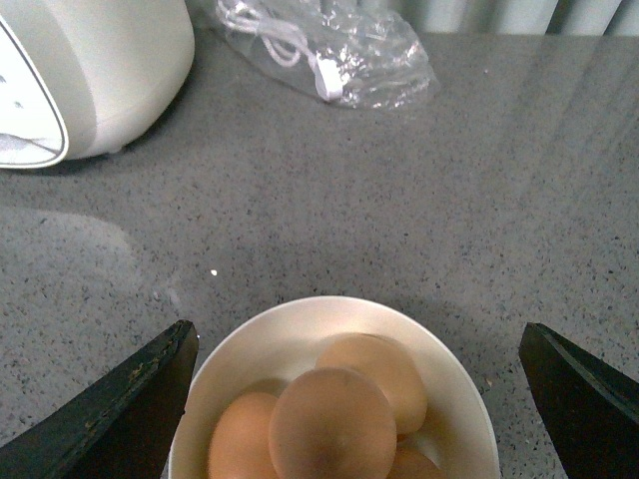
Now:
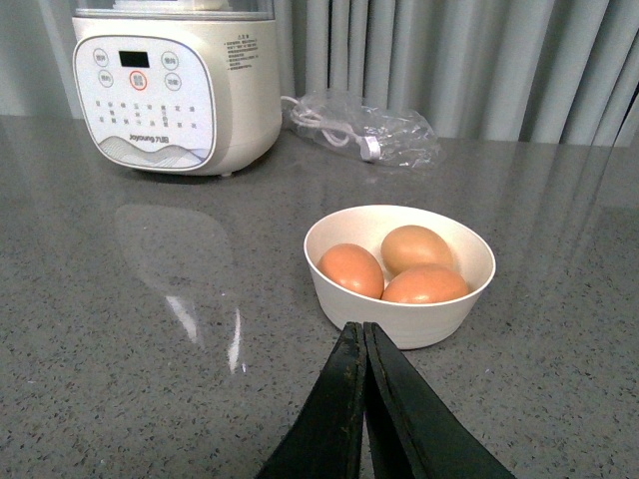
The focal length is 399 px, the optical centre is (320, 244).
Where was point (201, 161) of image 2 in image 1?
[55, 154]
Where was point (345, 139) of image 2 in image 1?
[295, 55]
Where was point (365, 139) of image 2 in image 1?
[320, 66]
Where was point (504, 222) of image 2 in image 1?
[516, 233]
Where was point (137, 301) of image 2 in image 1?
out of view
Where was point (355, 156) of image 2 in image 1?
[310, 88]
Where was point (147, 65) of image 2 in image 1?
out of view
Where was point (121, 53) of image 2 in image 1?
out of view
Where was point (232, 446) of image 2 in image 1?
out of view
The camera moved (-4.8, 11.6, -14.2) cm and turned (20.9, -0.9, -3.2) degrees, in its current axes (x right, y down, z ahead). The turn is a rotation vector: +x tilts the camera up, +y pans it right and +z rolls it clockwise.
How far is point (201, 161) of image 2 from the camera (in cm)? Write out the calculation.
Match in image 1: (55, 154)
Lens distortion: small
Without the rotation = (55, 154) rotated by (-20.9, 0.9, 3.2) degrees = (71, 287)
Shift in x = 71 - 201 = -130 px
Pixels from centre = 71 - 320 = -249 px
Depth = (focal length * move right - pixels from centre * move ahead) / shift = (399 * (-4.8) - (-249) * (-14.2)) / (-130) = (-1915.2 - 3535.8) / (-130) = -5451 / (-130) = 41.9 cm
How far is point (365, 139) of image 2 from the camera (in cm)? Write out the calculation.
Match in image 1: (320, 66)
Lens distortion: small
Without the rotation = (320, 66) rotated by (-20.9, 0.9, 3.2) degrees = (331, 222)
Shift in y = 222 - 139 = 83 px
Pixels from centre = 222 - 244 = -22 px
Depth = (focal length * move down - pixels from centre * move ahead) / shift = (399 * 11.6 - (-22) * (-14.2)) / 83 = (4628.4 - 312.4) / 83 = 4316 / 83 = 52.0 cm
